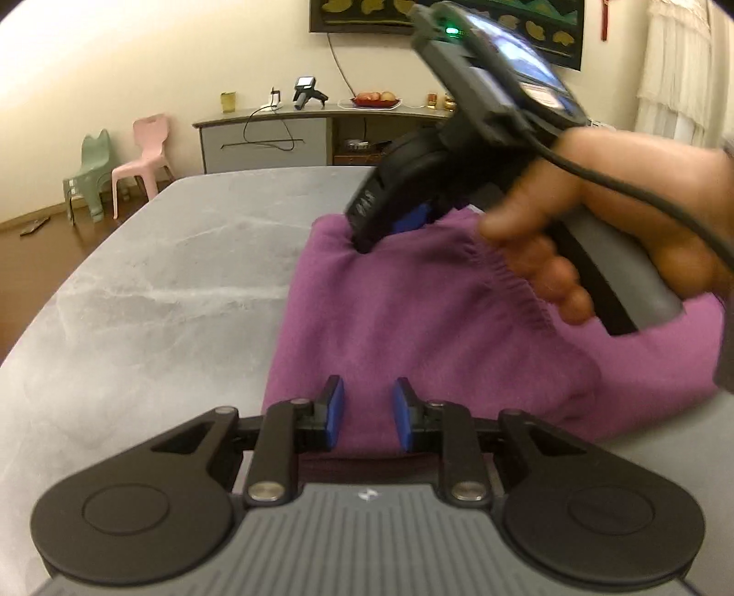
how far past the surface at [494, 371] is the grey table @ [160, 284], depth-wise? Something like 3.8 inches.
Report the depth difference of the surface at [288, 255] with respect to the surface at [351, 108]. Just about -39.6 inches.
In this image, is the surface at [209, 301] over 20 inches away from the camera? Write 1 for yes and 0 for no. 0
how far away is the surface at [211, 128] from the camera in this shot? I'd estimate 49.0 inches.
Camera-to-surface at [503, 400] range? That's 6.0 inches.
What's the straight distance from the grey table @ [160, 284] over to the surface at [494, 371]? Looks like 10.6 inches.
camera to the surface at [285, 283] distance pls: Estimated at 10.4 inches.
